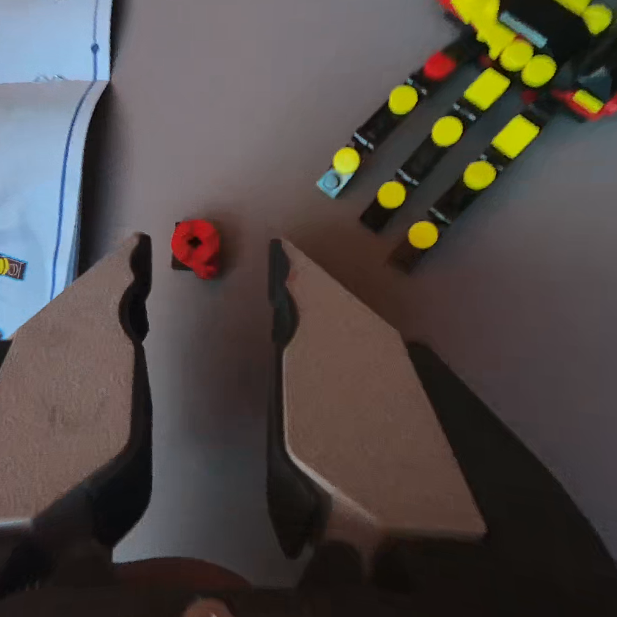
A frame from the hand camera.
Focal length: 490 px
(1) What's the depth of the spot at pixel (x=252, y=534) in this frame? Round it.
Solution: 15 cm
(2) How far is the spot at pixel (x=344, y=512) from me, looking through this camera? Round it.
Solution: 7 cm
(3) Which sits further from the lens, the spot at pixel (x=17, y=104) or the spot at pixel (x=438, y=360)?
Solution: the spot at pixel (x=17, y=104)
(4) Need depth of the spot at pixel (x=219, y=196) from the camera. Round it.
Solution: 17 cm
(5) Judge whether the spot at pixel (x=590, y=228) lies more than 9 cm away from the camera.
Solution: yes
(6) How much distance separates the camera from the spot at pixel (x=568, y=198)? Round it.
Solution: 17 cm
